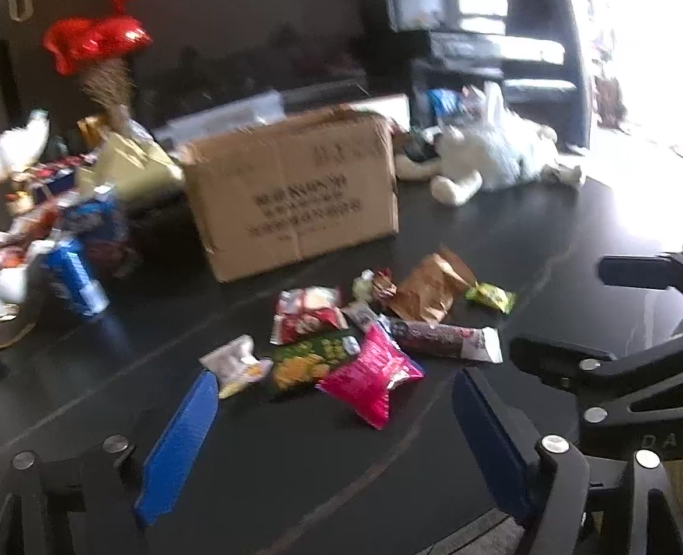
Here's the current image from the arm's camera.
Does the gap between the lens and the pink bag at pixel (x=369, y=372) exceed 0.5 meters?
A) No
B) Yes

A

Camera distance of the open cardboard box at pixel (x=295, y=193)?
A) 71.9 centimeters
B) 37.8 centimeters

B

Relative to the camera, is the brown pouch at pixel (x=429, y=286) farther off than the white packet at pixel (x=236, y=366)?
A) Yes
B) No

A

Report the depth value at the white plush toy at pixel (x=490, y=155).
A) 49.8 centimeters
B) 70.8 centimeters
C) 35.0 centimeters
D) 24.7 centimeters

A

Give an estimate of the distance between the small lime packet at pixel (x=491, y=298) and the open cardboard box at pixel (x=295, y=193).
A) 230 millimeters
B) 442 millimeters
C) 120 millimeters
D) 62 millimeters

A

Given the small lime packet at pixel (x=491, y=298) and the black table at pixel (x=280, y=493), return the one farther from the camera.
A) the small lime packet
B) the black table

A

